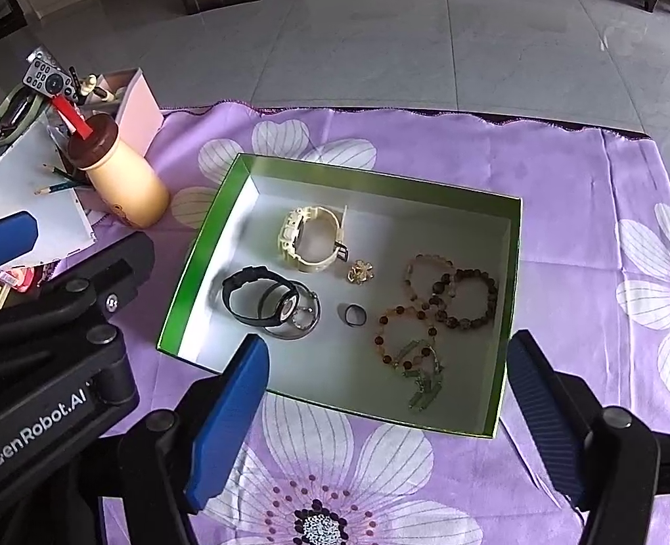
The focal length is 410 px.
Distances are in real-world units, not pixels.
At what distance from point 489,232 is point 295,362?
0.22 meters

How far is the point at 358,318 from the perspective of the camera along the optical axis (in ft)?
1.23

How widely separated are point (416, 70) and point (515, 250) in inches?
38.27

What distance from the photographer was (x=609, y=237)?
14.43 inches

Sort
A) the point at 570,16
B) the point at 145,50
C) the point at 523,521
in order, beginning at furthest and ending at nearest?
the point at 145,50
the point at 570,16
the point at 523,521

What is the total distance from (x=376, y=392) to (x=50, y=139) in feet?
1.59

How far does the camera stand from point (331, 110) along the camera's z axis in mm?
480

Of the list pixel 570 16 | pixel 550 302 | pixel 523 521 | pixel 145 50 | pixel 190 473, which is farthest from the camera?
pixel 145 50

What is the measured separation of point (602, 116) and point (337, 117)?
0.95 metres

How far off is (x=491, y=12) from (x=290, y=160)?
131.7cm

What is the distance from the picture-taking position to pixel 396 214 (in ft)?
1.31

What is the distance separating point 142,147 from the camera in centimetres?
48.7

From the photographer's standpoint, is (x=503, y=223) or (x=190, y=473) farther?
(x=503, y=223)

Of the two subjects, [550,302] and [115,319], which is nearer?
[550,302]

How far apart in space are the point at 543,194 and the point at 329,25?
1.16 meters

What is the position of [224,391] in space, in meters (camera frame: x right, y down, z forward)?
(-0.029, 0.031, 0.101)

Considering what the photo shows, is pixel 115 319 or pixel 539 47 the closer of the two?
pixel 115 319

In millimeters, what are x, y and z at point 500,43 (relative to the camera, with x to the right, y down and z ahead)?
(530, -753, 1101)

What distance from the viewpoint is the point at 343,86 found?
1087 mm

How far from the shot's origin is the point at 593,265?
0.36 metres

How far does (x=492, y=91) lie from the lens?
40.09 inches

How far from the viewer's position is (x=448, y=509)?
0.30 m

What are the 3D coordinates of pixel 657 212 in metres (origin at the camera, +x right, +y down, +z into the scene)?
(0.381, -0.063, 0.366)
